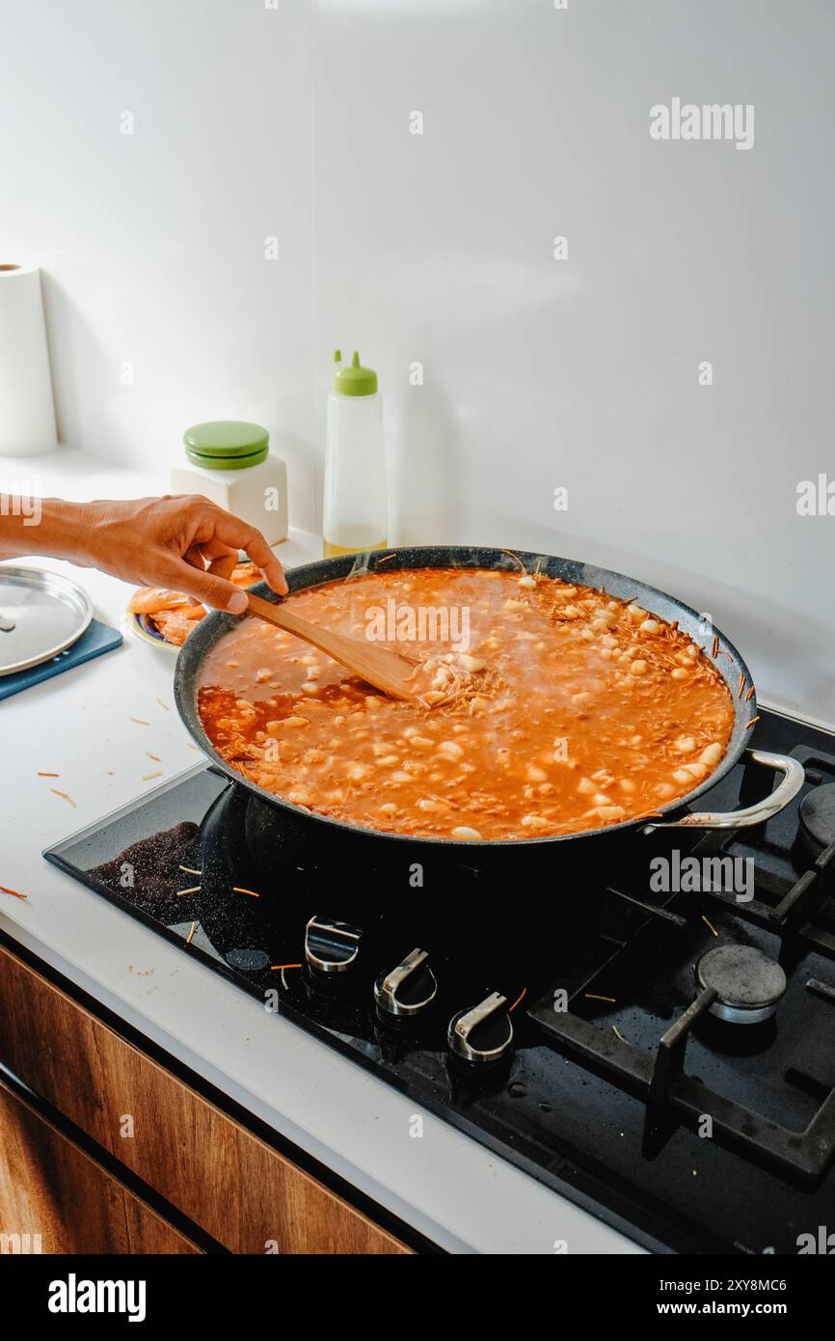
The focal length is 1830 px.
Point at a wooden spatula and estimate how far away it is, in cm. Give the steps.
Position in the image: (344, 649)
Endpoints: (248, 600), (416, 687)
Span in pixels = √((416 - 248)² + (687 - 600)²) = 189 px
Actual span ≈ 15.7 cm
Distance = focal length × actual span / span in pixels = 1830 × 15.7 / 189 = 152.0 cm
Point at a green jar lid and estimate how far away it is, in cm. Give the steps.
Position in the image: (227, 444)
Endpoints: (185, 446), (268, 444)
Span in pixels = √((268 - 185)² + (446 - 444)²) = 83 px
Actual span ≈ 8.3 cm
Distance = focal length × actual span / span in pixels = 1830 × 8.3 / 83 = 183.0 cm
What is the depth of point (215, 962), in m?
1.337
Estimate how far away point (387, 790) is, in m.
1.416
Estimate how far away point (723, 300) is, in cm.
153.0
